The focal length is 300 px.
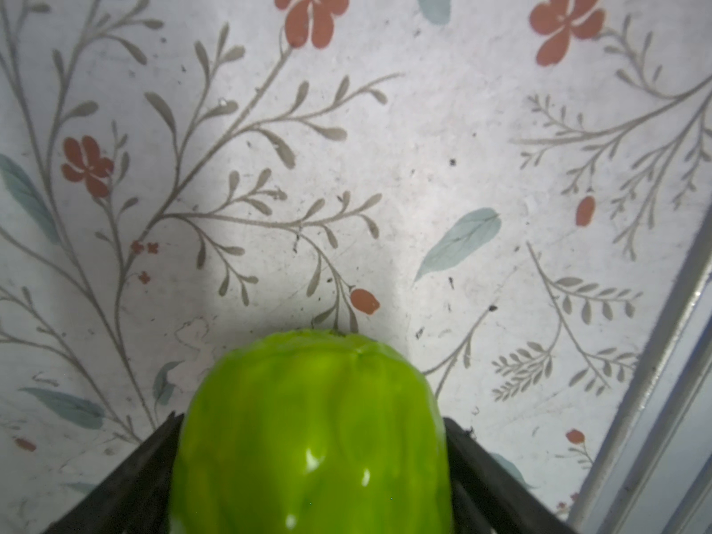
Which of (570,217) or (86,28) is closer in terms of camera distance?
(86,28)

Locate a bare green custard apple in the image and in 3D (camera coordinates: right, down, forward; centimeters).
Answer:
(309, 443), at (-1.0, 3.3, 5.9)

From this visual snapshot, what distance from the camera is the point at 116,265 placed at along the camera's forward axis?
0.088 m

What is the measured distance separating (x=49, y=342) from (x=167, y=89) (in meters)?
0.095

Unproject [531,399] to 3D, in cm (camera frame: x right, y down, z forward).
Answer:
(6.6, 4.8, 12.7)

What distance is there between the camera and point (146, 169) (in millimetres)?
80

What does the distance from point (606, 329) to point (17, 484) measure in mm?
249

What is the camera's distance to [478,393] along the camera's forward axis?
12.3cm

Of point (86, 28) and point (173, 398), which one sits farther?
point (173, 398)

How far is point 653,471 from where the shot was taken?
149 millimetres

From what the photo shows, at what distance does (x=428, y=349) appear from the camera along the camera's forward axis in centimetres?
11.3

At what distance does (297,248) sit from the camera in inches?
3.71

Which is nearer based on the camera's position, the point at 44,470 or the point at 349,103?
the point at 349,103

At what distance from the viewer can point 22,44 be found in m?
0.065

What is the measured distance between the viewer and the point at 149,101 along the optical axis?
0.244 feet

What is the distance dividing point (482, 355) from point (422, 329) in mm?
26

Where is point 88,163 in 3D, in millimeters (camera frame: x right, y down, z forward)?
(-78, -29, 77)

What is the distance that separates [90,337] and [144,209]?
0.052 m
